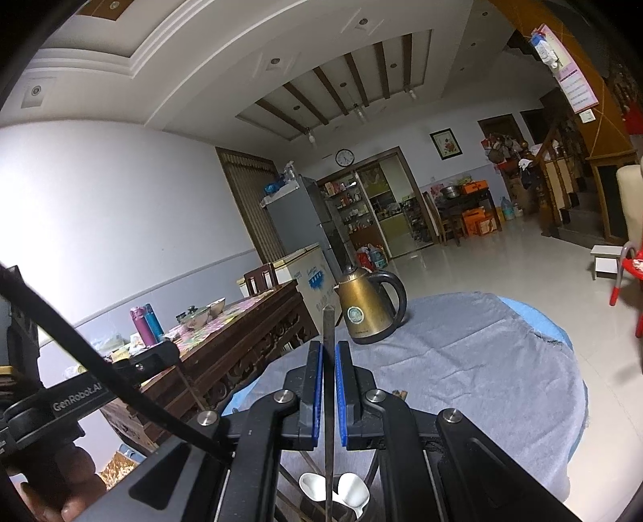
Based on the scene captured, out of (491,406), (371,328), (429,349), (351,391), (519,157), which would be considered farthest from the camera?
(519,157)

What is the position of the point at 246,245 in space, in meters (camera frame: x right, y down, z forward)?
(-0.903, -0.436, 2.711)

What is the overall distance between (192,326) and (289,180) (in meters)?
2.739

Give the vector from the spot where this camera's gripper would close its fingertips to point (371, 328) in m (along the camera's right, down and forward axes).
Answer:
(0.134, 0.094, 0.577)

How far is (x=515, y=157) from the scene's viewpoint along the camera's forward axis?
346.7cm

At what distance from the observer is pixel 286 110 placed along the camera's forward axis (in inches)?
111.72

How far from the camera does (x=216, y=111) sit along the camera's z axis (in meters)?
2.029

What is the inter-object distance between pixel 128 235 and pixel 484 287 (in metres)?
3.000

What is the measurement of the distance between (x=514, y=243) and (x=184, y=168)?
13.315 ft

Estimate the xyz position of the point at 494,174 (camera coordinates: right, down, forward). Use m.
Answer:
(3.359, -2.168, 3.730)

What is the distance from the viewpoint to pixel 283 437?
0.066 metres

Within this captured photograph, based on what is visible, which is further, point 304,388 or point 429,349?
point 429,349

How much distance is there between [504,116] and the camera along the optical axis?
3250 mm

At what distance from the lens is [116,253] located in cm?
124.4

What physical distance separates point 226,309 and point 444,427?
1297 millimetres

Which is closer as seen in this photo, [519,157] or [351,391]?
[351,391]

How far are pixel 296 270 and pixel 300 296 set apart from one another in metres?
0.936

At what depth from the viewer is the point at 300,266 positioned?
7.550 ft

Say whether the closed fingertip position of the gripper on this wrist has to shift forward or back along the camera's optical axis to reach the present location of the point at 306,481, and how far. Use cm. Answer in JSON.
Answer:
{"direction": "forward", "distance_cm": 7.5}

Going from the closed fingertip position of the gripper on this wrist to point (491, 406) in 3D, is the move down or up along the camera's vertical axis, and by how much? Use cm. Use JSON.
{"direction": "down", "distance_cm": 16.6}

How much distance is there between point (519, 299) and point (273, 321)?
5.840 ft

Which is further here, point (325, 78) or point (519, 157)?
point (519, 157)

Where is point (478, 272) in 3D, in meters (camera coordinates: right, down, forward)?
(1.670, -0.122, 2.332)

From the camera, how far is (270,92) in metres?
2.120

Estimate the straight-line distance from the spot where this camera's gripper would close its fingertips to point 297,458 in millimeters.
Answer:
387

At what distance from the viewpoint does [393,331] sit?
28.21 inches

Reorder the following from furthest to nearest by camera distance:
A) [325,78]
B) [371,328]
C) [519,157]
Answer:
[519,157], [325,78], [371,328]
